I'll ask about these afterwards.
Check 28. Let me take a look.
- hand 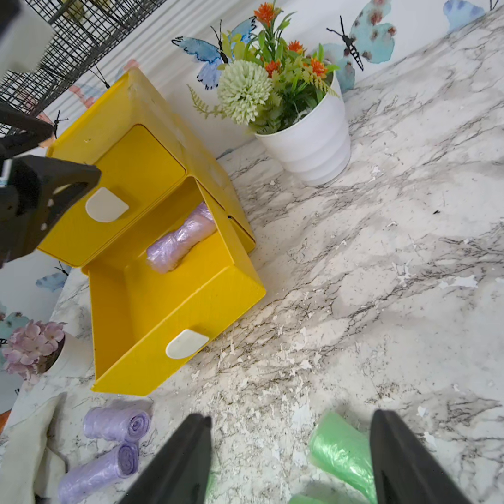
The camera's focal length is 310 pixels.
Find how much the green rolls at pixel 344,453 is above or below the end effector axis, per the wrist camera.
0.163 m down
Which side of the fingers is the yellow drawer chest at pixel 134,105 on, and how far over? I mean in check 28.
0.169 m to the left
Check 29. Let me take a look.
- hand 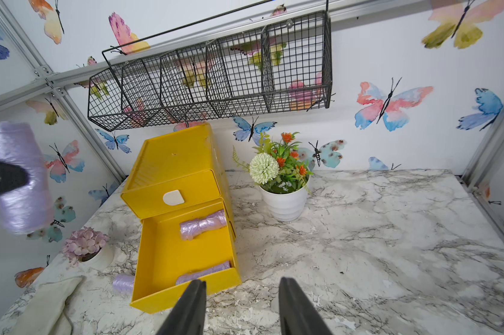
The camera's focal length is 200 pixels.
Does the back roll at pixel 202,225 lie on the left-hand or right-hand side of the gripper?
Left
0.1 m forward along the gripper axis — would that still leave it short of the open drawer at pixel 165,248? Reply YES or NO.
YES
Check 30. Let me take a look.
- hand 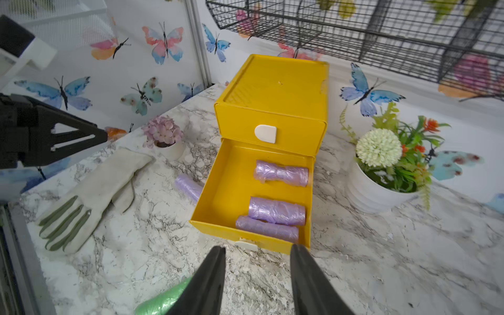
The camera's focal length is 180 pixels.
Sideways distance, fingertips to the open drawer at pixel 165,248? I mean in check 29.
0.163 m to the left
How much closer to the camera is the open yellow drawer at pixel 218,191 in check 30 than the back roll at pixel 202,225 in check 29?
0.082 m
